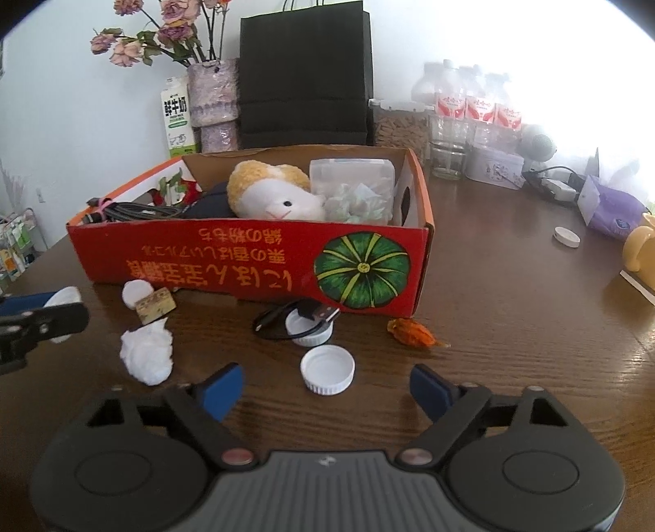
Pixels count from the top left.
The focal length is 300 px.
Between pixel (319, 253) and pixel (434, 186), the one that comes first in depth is pixel (319, 253).
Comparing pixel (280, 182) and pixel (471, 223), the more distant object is pixel (471, 223).
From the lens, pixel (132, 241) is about 206 millimetres away.
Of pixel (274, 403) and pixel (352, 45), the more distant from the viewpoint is pixel (352, 45).
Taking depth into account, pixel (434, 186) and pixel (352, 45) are 295 millimetres apart.
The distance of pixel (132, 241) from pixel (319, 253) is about 155 millimetres.
